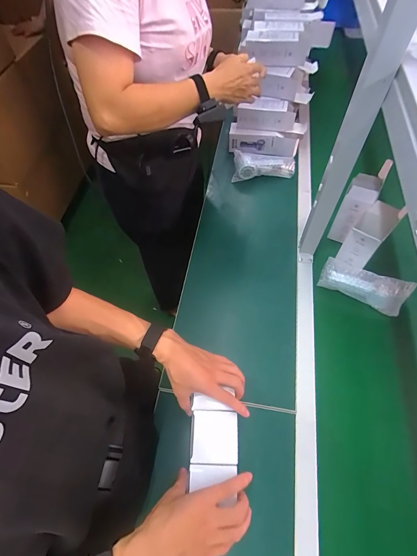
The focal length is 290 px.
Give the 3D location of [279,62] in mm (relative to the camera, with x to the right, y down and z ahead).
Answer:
(241, -734, 996)

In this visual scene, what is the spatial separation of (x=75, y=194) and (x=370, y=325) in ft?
5.98

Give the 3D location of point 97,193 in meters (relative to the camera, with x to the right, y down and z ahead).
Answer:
(-0.710, -0.542, 1.874)

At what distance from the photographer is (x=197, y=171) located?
1173 millimetres

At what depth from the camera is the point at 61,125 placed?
1.61m

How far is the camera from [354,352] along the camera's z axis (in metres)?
0.75

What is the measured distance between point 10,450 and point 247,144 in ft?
3.51

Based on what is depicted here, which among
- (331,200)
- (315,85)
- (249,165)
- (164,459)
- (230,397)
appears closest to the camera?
(230,397)

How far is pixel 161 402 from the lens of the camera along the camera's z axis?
638 millimetres

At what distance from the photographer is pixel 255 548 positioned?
1.824ft

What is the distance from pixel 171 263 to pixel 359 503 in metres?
0.83

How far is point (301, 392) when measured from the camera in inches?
26.56

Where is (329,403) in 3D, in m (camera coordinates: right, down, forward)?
(0.299, 0.309, 0.721)

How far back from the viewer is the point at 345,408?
709 mm

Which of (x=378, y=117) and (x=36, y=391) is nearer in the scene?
(x=36, y=391)

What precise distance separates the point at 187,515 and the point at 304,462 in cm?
34.3

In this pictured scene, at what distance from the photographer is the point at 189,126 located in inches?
30.39

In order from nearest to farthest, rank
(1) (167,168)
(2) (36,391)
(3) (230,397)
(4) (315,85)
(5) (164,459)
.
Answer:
(2) (36,391), (3) (230,397), (5) (164,459), (1) (167,168), (4) (315,85)

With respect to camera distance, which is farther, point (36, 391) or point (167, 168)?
point (167, 168)

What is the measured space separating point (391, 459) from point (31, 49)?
7.077 ft

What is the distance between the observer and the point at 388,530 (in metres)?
0.58

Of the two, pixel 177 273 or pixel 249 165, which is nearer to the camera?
pixel 249 165

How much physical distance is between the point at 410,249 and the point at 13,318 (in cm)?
91.3
